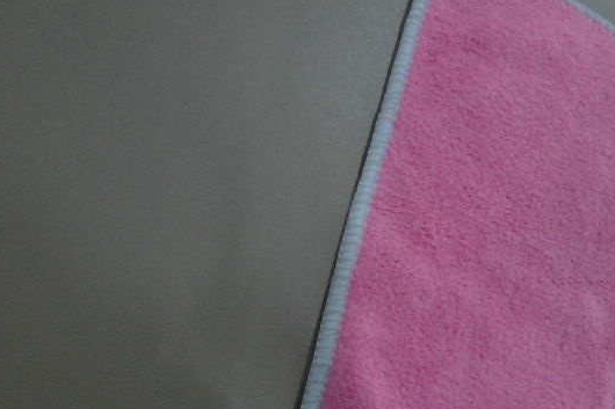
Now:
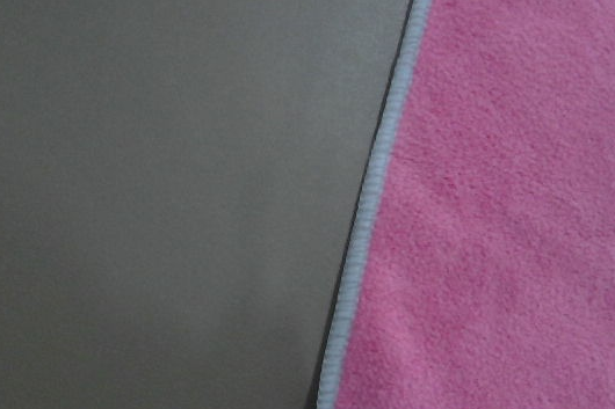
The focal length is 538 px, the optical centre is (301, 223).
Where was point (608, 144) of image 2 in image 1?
[581, 194]
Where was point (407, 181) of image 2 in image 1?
[386, 231]
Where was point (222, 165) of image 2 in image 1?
[208, 217]
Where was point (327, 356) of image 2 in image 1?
[305, 401]
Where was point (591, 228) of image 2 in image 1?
[563, 276]
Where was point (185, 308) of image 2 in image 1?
[168, 356]
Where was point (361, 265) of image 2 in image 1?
[339, 313]
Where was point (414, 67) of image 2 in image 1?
[395, 122]
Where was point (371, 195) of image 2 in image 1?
[351, 245]
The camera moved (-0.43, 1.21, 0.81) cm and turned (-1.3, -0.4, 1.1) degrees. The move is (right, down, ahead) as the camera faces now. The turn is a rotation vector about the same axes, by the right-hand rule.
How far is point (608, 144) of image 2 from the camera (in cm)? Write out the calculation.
Same point in image 1: (581, 194)
Lens distortion: small
Corrected for the turn = (581, 194) rotated by (1.3, 0.4, -1.1) degrees = (586, 176)
Parallax in y = 176 - 144 = 32 px
Pixels from centre = 176 - 223 = -47 px
Depth = (focal length * move down - pixels from centre * move ahead) / parallax = (538 * 1.21 - (-47) * 0.81) / 32 = (650.98 - (-38.07)) / 32 = 689.05 / 32 = 21.5 cm
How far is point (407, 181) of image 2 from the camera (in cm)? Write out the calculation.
Same point in image 1: (386, 231)
Lens distortion: small
Corrected for the turn = (386, 231) rotated by (1.3, 0.4, -1.1) degrees = (390, 217)
Parallax in y = 217 - 181 = 36 px
Pixels from centre = 217 - 223 = -6 px
Depth = (focal length * move down - pixels from centre * move ahead) / parallax = (538 * 1.21 - (-6) * 0.81) / 36 = (650.98 - (-4.86)) / 36 = 655.84 / 36 = 18.2 cm
